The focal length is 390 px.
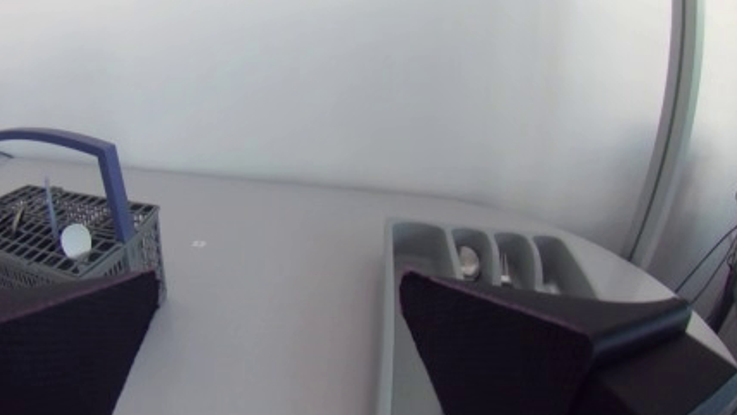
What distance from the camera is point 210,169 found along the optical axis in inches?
30.62

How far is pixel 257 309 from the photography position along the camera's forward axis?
42.8 centimetres

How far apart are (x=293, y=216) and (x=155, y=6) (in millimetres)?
511

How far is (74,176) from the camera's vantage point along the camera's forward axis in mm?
673

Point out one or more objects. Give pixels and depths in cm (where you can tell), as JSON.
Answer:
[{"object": "basket", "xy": [59, 241]}, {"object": "tray", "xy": [390, 346], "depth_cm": 34.3}]

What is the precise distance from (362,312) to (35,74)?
0.926 m

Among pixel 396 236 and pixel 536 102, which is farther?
pixel 536 102

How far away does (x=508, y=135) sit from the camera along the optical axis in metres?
0.773

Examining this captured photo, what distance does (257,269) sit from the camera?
19.66 inches

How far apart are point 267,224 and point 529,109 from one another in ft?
1.861

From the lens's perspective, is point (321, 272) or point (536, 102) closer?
point (321, 272)

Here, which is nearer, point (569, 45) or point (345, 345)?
point (345, 345)

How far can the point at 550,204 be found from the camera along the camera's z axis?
842mm

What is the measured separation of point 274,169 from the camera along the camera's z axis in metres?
0.783

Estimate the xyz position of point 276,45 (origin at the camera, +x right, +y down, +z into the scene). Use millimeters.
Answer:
(-166, -307, 681)

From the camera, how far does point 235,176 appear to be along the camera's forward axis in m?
0.785

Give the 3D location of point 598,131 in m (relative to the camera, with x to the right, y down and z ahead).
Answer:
(0.536, -0.156, 0.774)

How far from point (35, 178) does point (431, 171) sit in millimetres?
874
